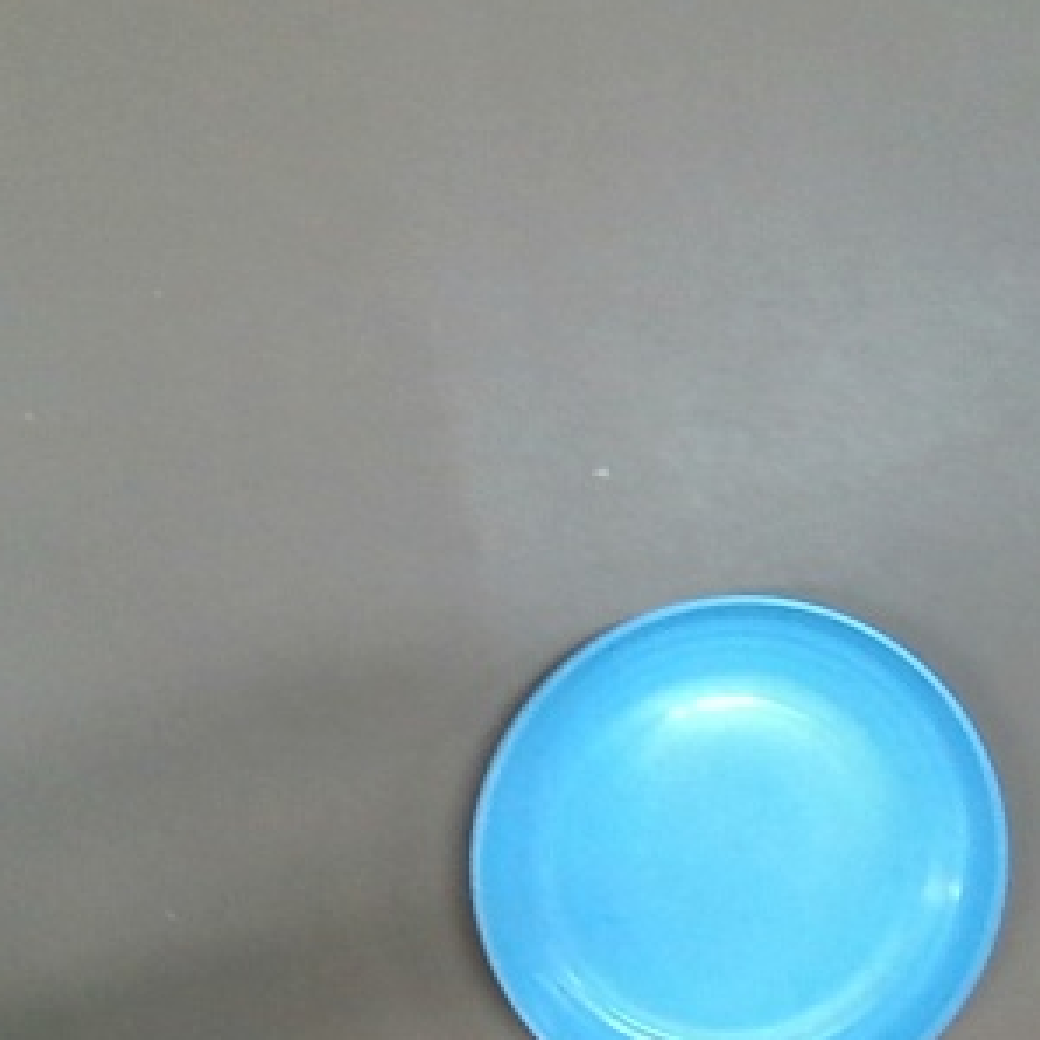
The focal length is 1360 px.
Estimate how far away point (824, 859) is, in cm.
51.7
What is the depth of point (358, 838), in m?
0.51
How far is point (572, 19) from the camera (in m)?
0.49
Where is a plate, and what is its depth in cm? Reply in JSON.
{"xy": [747, 856], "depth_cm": 51.6}
